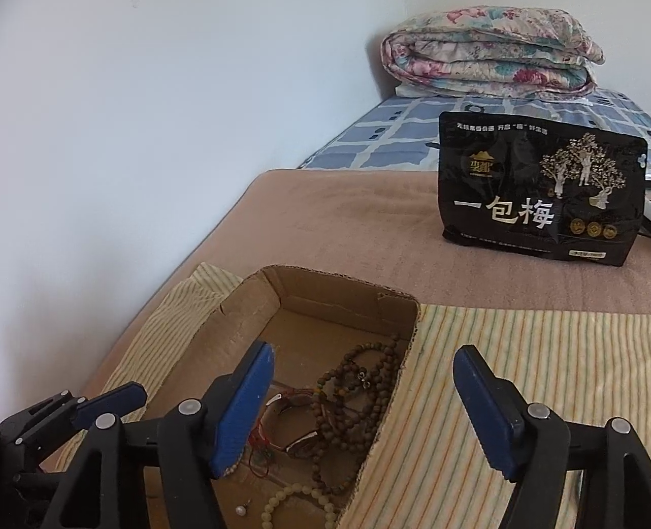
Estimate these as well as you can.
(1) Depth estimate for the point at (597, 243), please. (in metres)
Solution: Approximately 0.234m
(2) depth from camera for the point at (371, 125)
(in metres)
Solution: Approximately 0.809m
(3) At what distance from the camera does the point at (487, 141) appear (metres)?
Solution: Approximately 0.269m
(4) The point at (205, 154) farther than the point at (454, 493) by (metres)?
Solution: Approximately 0.342m
